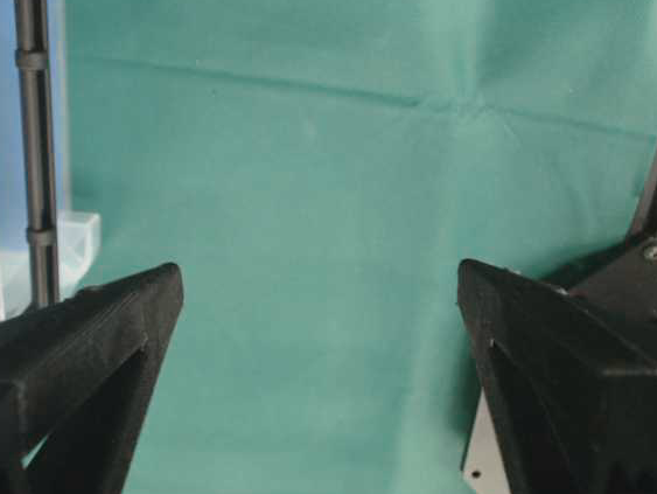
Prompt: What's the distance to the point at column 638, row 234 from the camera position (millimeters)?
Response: It's roughly 358 mm from the lens.

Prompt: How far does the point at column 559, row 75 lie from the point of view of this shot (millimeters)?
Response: Somewhere near 336 mm.

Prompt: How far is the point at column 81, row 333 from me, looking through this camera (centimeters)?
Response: The point at column 81, row 333 sits about 10.8 cm away.

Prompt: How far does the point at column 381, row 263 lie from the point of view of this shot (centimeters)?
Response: Around 37.4 cm.

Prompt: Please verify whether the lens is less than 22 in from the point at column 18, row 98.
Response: yes

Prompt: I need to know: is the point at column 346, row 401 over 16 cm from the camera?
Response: yes

